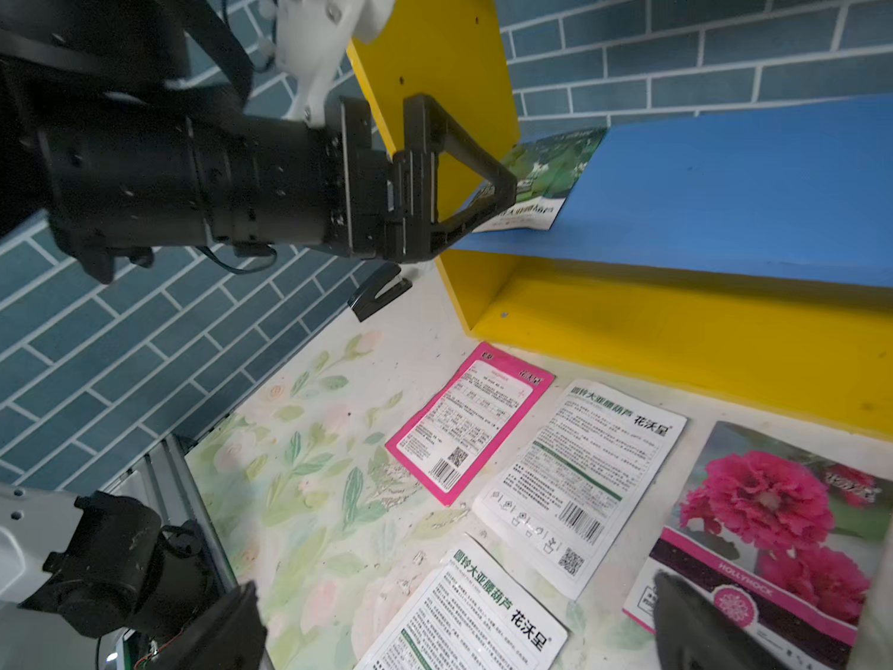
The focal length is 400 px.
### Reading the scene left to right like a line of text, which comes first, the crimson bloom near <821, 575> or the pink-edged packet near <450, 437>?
The pink-edged packet.

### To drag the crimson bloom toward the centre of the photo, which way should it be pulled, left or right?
Left.

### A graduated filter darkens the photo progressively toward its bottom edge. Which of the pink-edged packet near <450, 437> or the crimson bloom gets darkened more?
The crimson bloom.

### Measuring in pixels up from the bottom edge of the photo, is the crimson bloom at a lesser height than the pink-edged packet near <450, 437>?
Yes.

